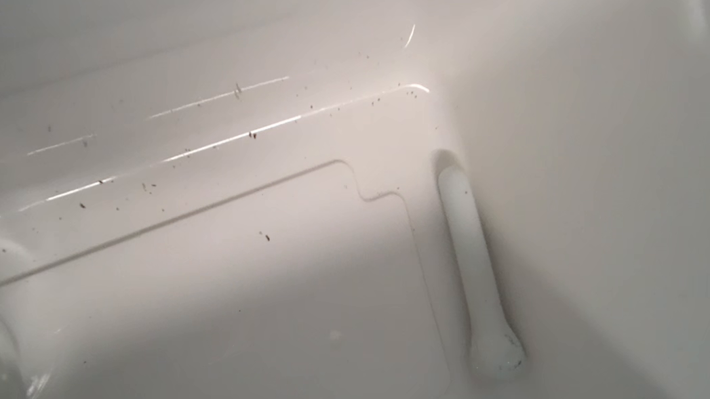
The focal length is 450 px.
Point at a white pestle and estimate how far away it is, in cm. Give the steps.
Pixel: (472, 262)
Edge pixels: (437, 156), (504, 380)
Apparent span = sqrt((504 - 437)**2 + (380 - 156)**2) = 234 px
Actual span ~ 10.3 cm
Distance from the camera = focal length * actual span / apparent span = 450 * 10.3 / 234 = 19.8 cm
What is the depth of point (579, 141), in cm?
15.8
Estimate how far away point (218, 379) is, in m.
0.18
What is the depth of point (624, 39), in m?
0.13
